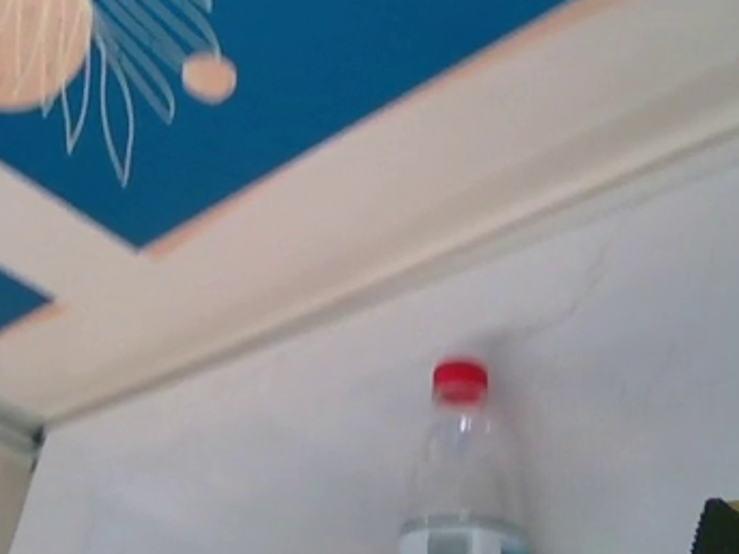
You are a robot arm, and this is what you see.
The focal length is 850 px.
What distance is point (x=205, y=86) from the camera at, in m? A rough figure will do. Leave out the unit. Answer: 0.52
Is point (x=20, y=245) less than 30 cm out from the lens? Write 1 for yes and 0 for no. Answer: 0
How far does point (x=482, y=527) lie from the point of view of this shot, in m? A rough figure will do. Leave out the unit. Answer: 0.43
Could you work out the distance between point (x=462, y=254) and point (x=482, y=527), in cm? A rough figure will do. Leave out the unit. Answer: 23
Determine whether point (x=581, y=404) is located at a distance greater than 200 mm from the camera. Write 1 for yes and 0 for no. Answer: 1
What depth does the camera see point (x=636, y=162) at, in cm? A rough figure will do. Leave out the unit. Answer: 54
